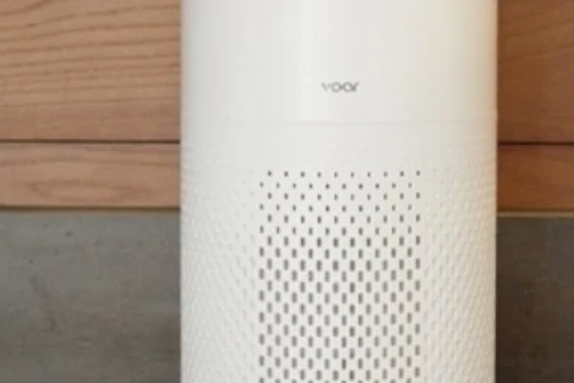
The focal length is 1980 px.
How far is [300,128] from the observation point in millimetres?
2095

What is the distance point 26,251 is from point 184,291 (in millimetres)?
407

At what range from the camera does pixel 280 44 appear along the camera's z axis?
2086 mm

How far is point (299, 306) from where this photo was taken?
6.95ft

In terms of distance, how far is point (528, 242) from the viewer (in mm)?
2535

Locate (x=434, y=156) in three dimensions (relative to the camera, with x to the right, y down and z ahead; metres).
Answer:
(0.16, -0.04, 2.13)

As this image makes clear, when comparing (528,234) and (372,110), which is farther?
(528,234)

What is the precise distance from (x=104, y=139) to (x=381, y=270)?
1.93 feet

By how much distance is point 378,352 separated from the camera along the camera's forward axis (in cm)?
212

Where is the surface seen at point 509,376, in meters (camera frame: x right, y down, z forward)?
(0.29, 0.24, 2.55)

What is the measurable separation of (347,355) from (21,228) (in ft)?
2.03

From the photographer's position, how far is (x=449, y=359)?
216cm

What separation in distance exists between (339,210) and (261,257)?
0.33ft

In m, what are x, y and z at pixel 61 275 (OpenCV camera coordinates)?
(-0.29, 0.11, 2.57)

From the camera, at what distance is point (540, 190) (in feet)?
8.35

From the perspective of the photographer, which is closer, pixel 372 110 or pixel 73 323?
pixel 372 110

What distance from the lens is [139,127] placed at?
101 inches

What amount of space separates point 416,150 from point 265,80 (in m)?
0.18

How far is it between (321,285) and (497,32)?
0.54 metres

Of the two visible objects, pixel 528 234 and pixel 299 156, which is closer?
pixel 299 156

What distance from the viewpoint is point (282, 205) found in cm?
211
